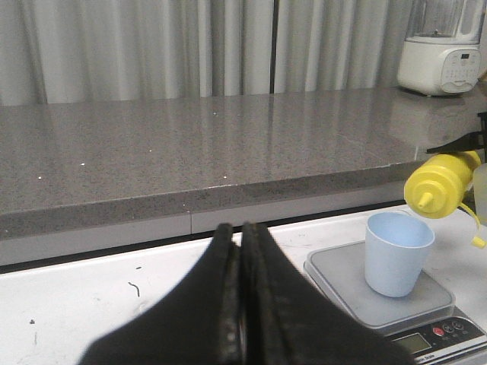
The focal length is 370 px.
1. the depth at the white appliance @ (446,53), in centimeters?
~114.2 centimeters.
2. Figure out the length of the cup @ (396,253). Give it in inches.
~4.0 inches.
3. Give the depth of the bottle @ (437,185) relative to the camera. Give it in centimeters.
~44.0 centimeters.
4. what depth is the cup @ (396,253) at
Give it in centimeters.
~41.9 centimeters.
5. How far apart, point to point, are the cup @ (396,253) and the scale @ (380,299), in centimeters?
~7.3 centimeters.
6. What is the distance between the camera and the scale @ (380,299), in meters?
~0.454 meters.
